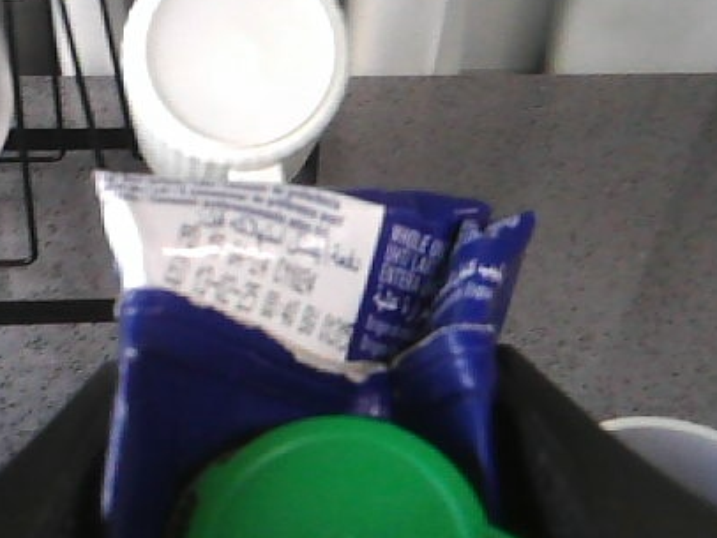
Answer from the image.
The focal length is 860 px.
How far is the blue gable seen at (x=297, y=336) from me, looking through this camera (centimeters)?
9.9 centimeters.

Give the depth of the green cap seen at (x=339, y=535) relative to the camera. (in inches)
3.3 inches.

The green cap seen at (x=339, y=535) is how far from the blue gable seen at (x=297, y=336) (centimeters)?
2.3 centimeters.

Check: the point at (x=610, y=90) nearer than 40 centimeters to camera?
No.

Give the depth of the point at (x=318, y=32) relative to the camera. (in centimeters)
27.7 centimeters.

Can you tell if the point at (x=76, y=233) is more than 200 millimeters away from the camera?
Yes.

